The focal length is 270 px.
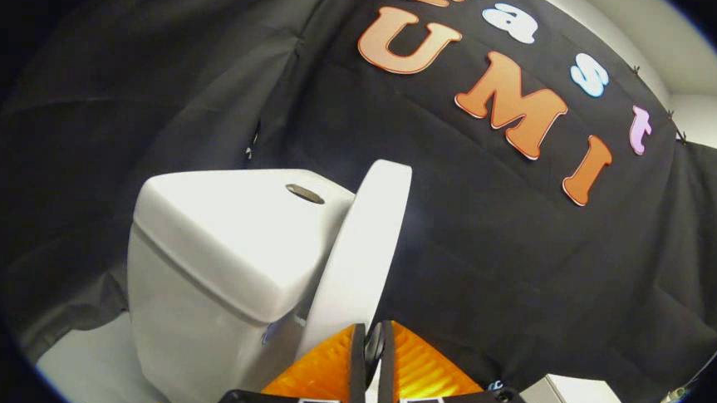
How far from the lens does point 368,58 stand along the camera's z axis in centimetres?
105.2

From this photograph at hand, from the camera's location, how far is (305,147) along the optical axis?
1204mm

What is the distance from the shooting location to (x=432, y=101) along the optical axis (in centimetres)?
100.8

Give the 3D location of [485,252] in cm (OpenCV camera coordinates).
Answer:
(54.0, 24.5, 103.1)

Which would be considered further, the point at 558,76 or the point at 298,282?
the point at 558,76

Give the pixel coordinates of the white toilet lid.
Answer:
(367, 241)

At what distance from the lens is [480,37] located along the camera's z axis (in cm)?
88.8

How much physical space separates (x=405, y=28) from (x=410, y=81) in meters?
0.344

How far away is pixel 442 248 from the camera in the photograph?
1.079m

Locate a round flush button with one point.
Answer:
(305, 194)

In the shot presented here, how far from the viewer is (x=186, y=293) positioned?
5.39 inches

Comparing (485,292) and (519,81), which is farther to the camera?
(485,292)

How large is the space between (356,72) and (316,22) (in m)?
0.442

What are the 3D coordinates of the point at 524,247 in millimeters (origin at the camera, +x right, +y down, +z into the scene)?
(717, 221, 982)

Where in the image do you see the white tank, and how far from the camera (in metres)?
(218,258), 0.132 metres

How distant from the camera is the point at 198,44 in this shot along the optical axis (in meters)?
0.737

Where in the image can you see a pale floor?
(94,366)

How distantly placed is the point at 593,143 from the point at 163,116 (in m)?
1.868

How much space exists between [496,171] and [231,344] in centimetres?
108.9

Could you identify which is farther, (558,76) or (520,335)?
(520,335)

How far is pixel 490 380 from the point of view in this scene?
3.523ft
